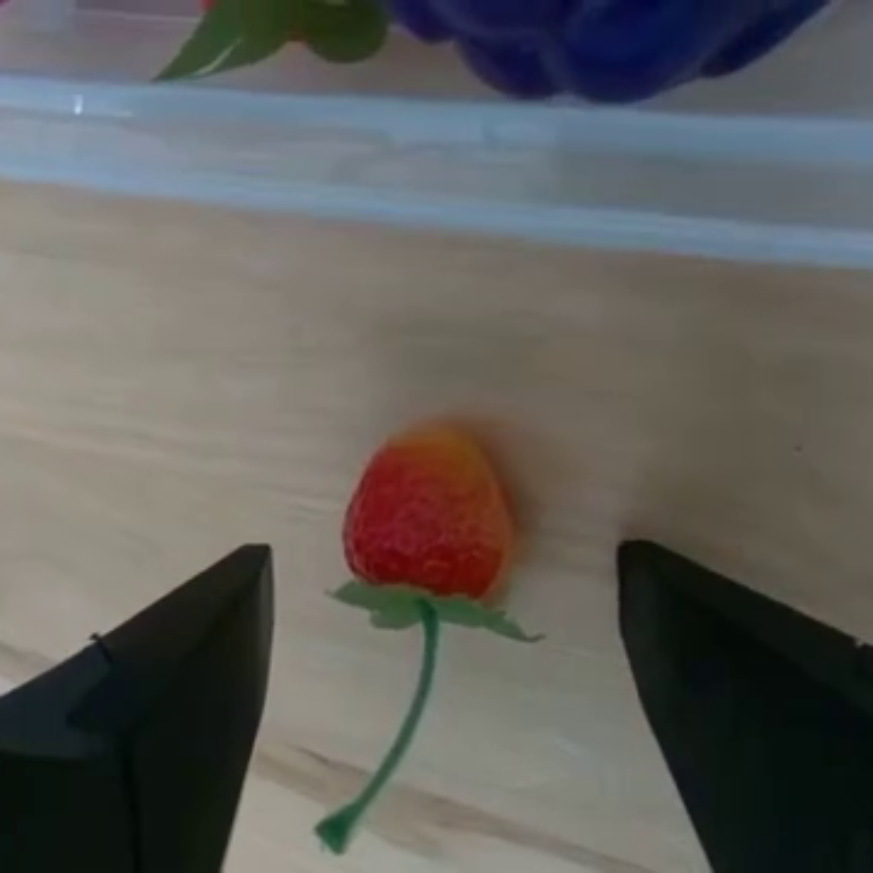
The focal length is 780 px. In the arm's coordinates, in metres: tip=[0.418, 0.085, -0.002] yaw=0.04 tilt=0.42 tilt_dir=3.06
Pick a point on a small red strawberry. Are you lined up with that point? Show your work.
Small red strawberry: at (425, 515)
Spot straight below the gripper: (443, 575)
Offset right in the image ≈ -0.001 m
Offset up in the image ≈ 0.012 m
Image right, in the arm's axes = (cos(yaw), sin(yaw)) = (cos(0.04), sin(0.04)) = (0.999, 0.040)
Image up, in the arm's axes = (-sin(yaw), cos(yaw)) = (-0.040, 0.999)
Move = offset right × image right + offset up × image up = -0.001 × (0.999, 0.040) + 0.012 × (-0.040, 0.999) = (-0.001, 0.012) m
New position = tip + move = (0.418, 0.085) + (-0.001, 0.012) = (0.417, 0.097) m
Length of the move = √((-0.001)² + 0.012²) = 0.012 m
Lined up (within 0.02 m)? 0.012 < 0.02, so yes
